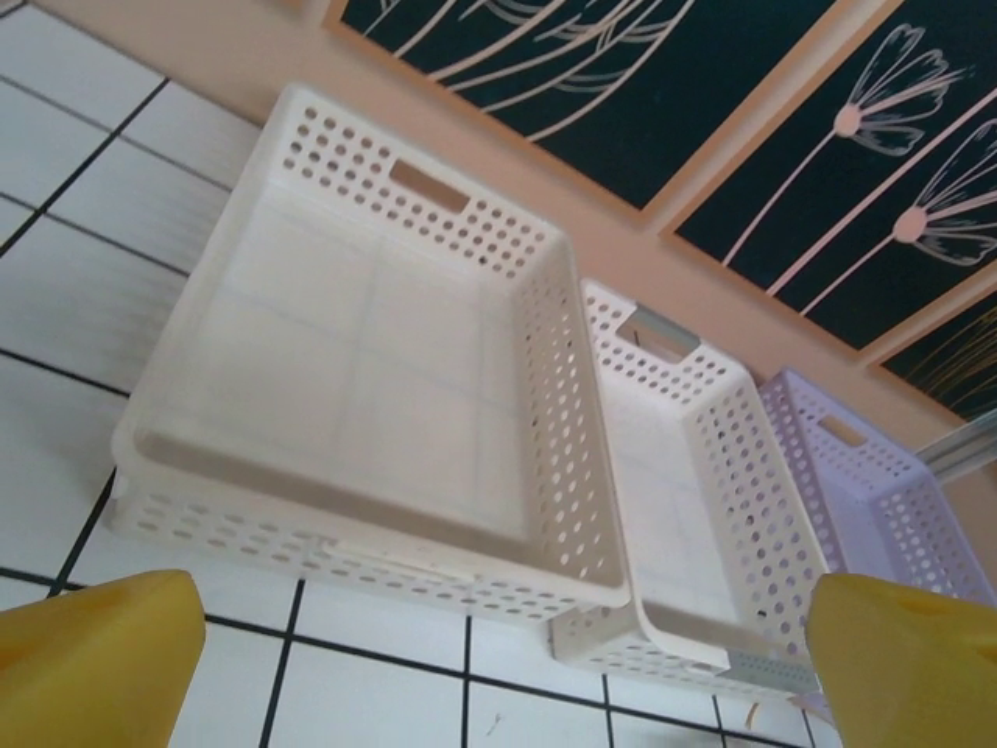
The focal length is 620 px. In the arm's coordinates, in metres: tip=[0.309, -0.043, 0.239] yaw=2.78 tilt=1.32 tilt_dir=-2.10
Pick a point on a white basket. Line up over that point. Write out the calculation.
White basket: pixel (362, 409)
Where the gripper would land: below the picture
Error right in the picture ≈ 0.036 m
Error up in the picture ≈ 0.230 m
Picture right, in the arm's axes = (cos(yaw), sin(yaw)) = (cos(2.78), sin(2.78)) = (-0.935, 0.354)
Picture up, in the arm's axes = (-sin(yaw), cos(yaw)) = (-0.354, -0.935)
Move = error right * picture right + error up * picture up = 0.036 * (-0.935, 0.354) + 0.230 * (-0.354, -0.935) = (-0.115, -0.202) m
New position = tip + move = (0.309, -0.043) + (-0.115, -0.202) = (0.194, -0.245) m
Distance to move = sqrt((-0.115)^2 + (-0.202)^2) = 0.232 m
Already lined up (within 0.02 m)? 0.232 >= 0.02, so no
